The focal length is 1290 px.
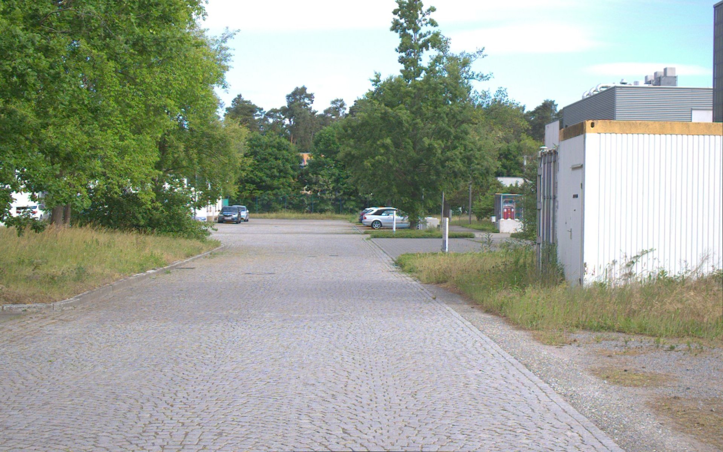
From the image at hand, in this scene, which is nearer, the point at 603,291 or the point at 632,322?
the point at 632,322

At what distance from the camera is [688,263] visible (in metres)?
19.3

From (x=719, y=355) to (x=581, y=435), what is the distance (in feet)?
16.7

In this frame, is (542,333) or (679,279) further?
(679,279)

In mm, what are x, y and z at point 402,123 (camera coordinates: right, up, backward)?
(2453, 5504, -72912)

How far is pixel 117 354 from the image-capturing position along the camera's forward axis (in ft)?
44.4

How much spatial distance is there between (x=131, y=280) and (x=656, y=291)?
1149 cm

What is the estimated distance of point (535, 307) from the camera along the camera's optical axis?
17468 mm

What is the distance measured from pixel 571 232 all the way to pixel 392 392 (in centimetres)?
1137

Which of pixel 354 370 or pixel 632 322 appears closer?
pixel 354 370

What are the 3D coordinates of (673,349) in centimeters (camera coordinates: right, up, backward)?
(341, -138, -1401)

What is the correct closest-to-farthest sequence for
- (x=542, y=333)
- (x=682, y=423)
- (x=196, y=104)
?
(x=682, y=423) → (x=542, y=333) → (x=196, y=104)

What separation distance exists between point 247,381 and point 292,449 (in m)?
3.18

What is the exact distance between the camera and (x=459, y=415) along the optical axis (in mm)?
9564

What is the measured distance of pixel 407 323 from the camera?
1707cm

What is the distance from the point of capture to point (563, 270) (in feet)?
69.1

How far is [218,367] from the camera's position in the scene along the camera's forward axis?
484 inches

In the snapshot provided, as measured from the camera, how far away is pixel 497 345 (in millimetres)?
14463

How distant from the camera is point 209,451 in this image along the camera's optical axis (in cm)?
818

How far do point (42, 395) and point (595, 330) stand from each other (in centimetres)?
799

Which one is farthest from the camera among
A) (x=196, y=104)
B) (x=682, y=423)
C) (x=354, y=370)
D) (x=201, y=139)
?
(x=201, y=139)

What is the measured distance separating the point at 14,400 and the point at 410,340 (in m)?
5.62

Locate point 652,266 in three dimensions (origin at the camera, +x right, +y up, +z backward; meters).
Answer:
(4.38, -0.66, -19.25)
